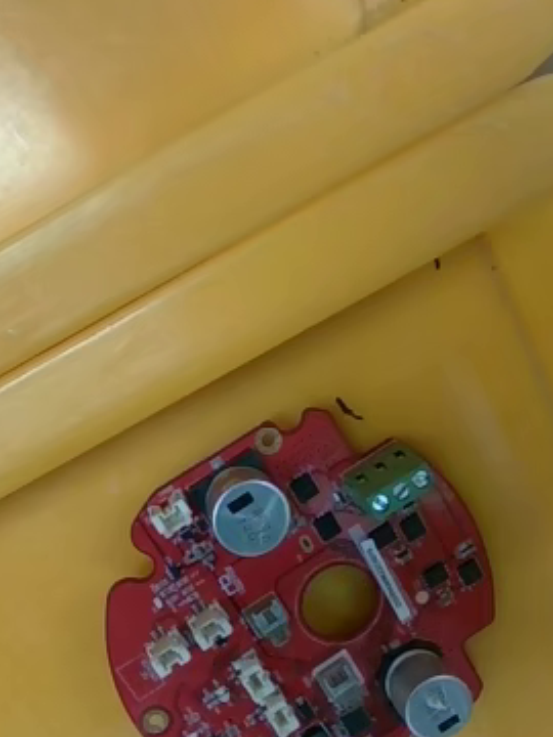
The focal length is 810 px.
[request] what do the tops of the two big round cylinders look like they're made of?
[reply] silvery metal
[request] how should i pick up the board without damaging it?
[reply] hold it gently by the edges
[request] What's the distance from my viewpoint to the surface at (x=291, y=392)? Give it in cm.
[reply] Looks like 18.3 centimetres.
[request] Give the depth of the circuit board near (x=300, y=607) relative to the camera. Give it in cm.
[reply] It's 18.0 centimetres away.
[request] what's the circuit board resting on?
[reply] a yellow surface
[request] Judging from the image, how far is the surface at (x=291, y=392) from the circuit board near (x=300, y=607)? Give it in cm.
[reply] ~4.9 centimetres
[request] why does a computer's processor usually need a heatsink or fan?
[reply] it gets hot while working, so the heat has to be carried away to stop it slowing down or getting damaged.
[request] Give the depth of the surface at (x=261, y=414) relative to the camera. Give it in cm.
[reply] That's 18.4 centimetres.
